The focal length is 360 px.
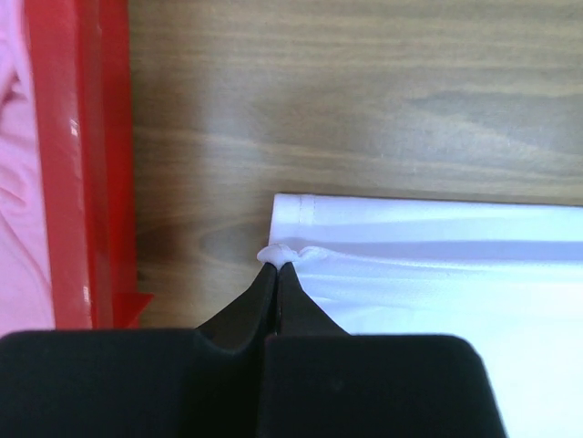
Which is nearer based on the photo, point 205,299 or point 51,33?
point 51,33

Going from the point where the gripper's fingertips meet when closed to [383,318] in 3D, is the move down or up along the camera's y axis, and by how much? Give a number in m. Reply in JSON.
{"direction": "down", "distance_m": 0.034}

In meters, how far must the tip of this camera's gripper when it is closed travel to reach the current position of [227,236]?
0.049

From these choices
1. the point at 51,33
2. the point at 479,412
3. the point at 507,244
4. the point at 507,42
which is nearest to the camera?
the point at 479,412

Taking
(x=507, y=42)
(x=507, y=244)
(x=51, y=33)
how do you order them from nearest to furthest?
(x=51, y=33) → (x=507, y=42) → (x=507, y=244)

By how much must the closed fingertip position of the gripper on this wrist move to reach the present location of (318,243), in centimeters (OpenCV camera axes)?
(1.9, -0.8, 3.9)

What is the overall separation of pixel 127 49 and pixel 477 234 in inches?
7.75

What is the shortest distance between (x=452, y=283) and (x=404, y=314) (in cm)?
3.2

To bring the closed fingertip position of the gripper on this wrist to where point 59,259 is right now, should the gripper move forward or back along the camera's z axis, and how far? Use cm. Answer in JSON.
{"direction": "back", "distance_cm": 4.3}

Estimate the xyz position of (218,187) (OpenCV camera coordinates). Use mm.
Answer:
(-38, -18, 181)

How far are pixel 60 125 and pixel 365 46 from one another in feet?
0.433

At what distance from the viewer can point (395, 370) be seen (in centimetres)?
3.2

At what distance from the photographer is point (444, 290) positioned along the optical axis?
197 mm

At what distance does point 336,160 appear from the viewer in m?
0.178

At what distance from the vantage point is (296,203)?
0.183m

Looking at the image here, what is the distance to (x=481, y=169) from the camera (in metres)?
0.180

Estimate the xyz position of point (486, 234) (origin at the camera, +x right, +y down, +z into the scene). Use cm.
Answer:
(10.4, 0.6, 19.1)

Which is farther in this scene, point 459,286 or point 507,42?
point 459,286

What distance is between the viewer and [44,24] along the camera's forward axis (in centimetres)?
9.2

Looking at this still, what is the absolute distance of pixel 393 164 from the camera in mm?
179

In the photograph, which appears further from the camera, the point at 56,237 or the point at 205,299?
the point at 205,299

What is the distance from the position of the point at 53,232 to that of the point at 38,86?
4.1 centimetres

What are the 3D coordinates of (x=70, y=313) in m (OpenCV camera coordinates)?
(-0.070, 0.028, 0.111)

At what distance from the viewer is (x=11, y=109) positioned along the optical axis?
16.0cm

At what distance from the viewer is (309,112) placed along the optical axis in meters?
0.173

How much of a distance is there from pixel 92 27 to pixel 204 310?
14.2 cm
